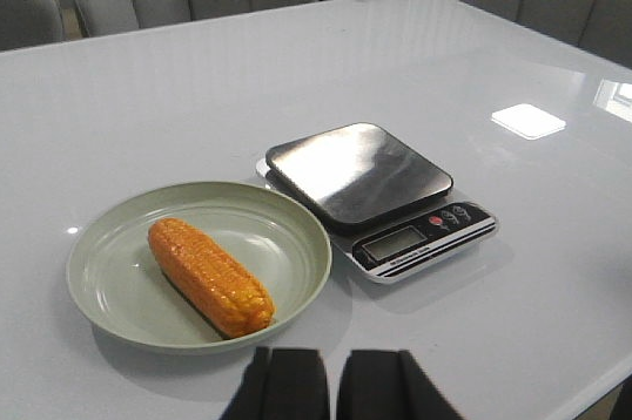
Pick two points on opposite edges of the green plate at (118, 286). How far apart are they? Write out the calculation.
Real span ≈ 19.0 cm
Opposite edges: (67, 268), (329, 268)
Span in the image = 329 − 67 = 262 px
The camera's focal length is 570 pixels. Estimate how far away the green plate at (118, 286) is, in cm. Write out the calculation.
Depth = focal length × real span ÷ span in the image = 570 × 19.0 ÷ 262 = 41.3 cm
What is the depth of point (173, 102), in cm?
70.2
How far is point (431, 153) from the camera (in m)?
0.64
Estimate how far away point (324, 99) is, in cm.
73.5
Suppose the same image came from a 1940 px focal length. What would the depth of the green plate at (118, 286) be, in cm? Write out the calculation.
Depth = focal length × real span ÷ span in the image = 1940 × 19.0 ÷ 262 = 140.7 cm
